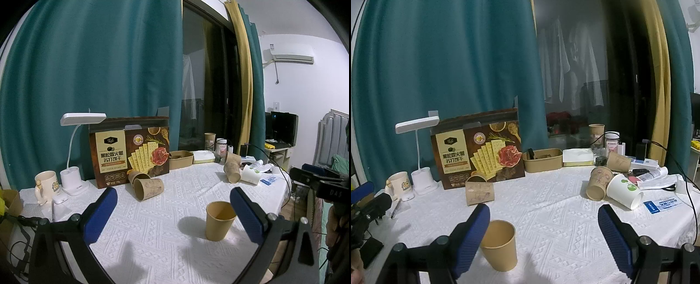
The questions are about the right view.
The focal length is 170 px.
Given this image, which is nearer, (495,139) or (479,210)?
(479,210)

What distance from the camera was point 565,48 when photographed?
1264 mm

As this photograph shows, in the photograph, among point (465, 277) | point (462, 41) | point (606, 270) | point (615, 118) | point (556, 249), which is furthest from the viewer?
point (615, 118)

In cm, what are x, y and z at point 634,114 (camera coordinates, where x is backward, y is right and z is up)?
(-101.5, 76.4, 21.3)

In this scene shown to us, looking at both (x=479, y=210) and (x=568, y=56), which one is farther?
(x=568, y=56)

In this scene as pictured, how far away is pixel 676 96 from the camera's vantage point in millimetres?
693

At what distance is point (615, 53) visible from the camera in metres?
1.06

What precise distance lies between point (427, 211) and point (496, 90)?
21.14 inches

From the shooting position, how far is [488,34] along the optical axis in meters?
0.61

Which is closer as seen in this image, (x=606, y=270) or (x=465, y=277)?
(x=606, y=270)

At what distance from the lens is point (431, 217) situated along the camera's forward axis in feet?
1.36

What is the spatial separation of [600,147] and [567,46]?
3.354 ft

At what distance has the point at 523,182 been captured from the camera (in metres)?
0.59

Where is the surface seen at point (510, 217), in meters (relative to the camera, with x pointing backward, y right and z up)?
(-0.402, -0.041, -0.192)

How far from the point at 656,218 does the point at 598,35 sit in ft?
4.93

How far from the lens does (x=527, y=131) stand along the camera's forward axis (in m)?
0.71

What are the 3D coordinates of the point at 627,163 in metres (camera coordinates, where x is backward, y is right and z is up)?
(-0.514, 0.357, -0.069)

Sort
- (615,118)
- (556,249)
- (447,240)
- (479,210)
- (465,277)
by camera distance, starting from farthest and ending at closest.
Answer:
(615,118)
(556,249)
(465,277)
(479,210)
(447,240)

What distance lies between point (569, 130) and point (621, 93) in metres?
0.51

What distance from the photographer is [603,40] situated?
1.15m

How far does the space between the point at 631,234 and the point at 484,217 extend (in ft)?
0.30

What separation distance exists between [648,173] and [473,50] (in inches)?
32.51

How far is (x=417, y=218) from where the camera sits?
1.328 feet
